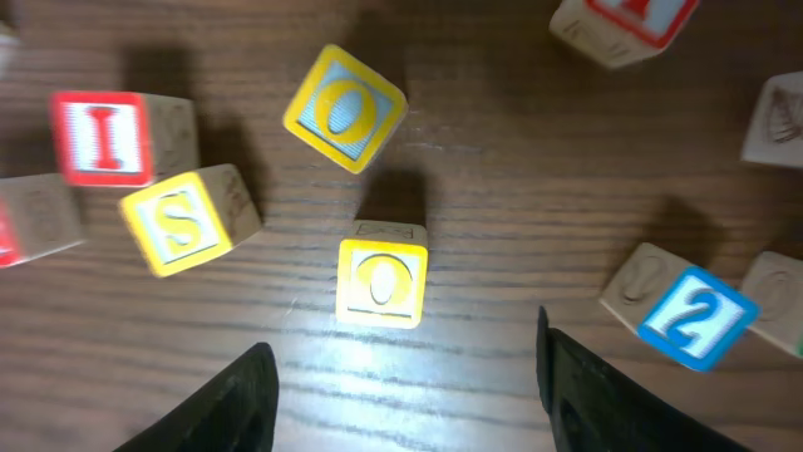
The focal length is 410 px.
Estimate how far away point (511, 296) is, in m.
0.169
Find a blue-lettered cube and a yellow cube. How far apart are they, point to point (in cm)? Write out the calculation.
Blue-lettered cube: pixel (700, 315), depth ≈ 13.4 cm
Yellow cube: pixel (383, 249), depth ≈ 13.5 cm
Gap in the image plane ≈ 10.8 cm
Depth gap = 13.5 - 13.4 = 0.1 cm
Distance = sqrt(gap in the image plane^2 + depth gap^2) = sqrt(10.8^2 + 0.1^2) = 10.8 cm
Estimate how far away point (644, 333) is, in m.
0.137
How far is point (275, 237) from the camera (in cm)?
16.8
